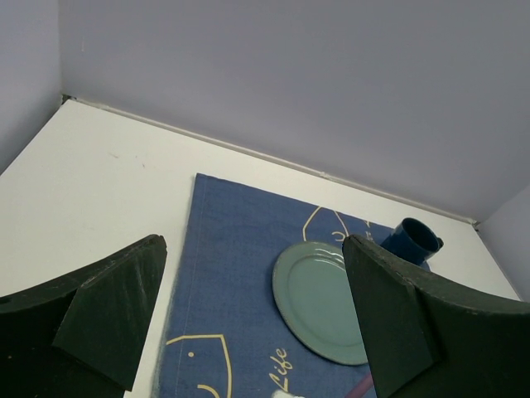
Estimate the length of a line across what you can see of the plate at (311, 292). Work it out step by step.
Real span: about 19.8 cm
Opposite edges: (300, 243), (327, 358)
Apparent span = sqrt((327 - 300)^2 + (358 - 243)^2) = 118 px
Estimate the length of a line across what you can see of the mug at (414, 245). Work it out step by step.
Real span: about 8.2 cm
Opposite edges: (395, 228), (427, 258)
Apparent span = sqrt((427 - 395)^2 + (258 - 228)^2) = 44 px
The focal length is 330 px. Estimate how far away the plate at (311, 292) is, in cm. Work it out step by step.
Depth = focal length * real span / apparent span = 330 * 19.8 / 118 = 55.4 cm
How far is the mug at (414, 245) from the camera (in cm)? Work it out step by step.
Depth = focal length * real span / apparent span = 330 * 8.2 / 44 = 61.5 cm
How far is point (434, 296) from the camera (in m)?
0.075
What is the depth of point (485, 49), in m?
0.639
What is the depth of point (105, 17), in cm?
58.0
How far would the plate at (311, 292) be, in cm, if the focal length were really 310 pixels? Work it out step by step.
Depth = focal length * real span / apparent span = 310 * 19.8 / 118 = 52.0 cm
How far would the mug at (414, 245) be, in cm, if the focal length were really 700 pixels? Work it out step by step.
Depth = focal length * real span / apparent span = 700 * 8.2 / 44 = 130.5 cm
